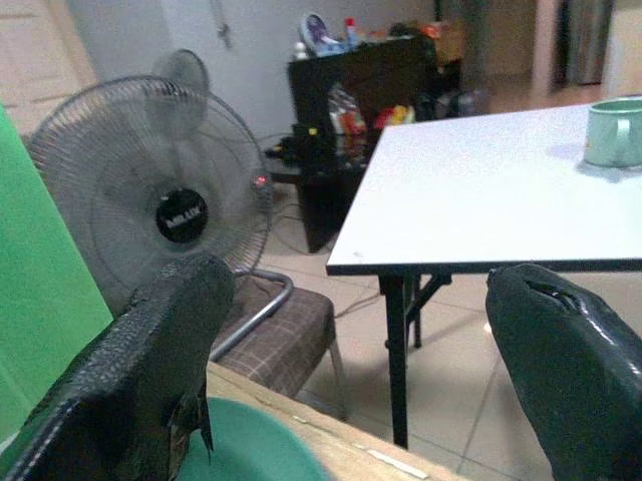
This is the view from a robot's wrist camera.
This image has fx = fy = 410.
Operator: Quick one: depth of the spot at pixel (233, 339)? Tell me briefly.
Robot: The spot at pixel (233, 339) is at a depth of 78.7 cm.
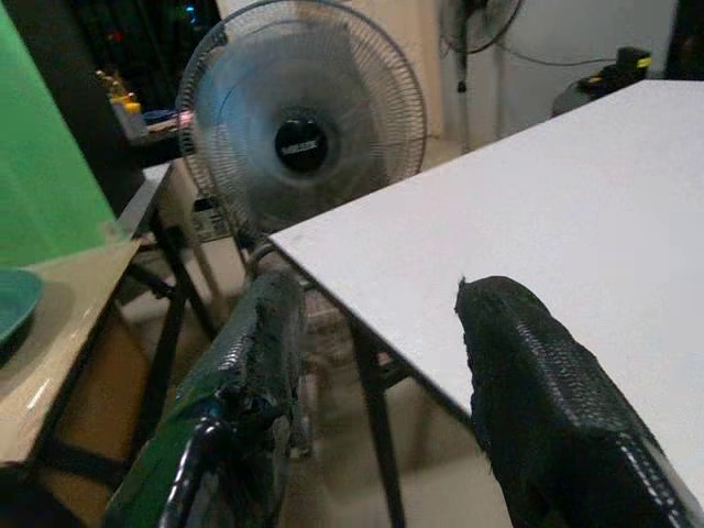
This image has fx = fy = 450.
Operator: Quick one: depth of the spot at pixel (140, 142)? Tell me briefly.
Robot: The spot at pixel (140, 142) is at a depth of 81.8 cm.
